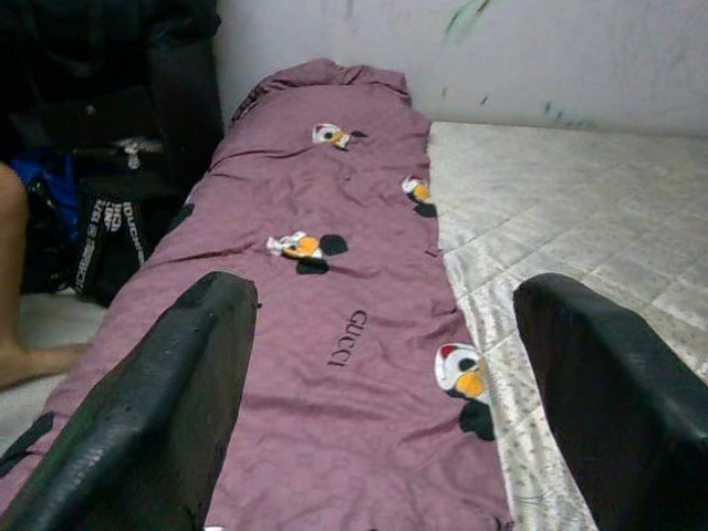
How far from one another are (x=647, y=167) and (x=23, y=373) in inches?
59.94

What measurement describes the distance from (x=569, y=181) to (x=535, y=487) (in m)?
0.767

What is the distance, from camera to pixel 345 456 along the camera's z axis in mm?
434

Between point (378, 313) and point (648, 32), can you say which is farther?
point (648, 32)

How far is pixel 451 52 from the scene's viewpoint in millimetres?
1241

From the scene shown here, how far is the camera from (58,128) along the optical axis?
3.493 feet

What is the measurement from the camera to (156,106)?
1018mm

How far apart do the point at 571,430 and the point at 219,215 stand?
0.809 meters

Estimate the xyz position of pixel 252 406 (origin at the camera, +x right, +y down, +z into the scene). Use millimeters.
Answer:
(-113, 163, 501)

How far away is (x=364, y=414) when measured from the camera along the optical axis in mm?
496

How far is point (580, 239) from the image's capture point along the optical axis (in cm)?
83.3

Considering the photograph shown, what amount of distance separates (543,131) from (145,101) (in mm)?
1053

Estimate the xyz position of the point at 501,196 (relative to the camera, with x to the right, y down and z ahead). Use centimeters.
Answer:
(31.4, -13.5, 95.9)

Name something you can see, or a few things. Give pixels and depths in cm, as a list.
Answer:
- quilt [322, 331]: 59.7 cm

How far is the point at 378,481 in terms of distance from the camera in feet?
1.283

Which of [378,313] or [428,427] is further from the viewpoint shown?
[378,313]

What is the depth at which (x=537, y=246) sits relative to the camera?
0.811m

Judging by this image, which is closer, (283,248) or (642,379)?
(642,379)
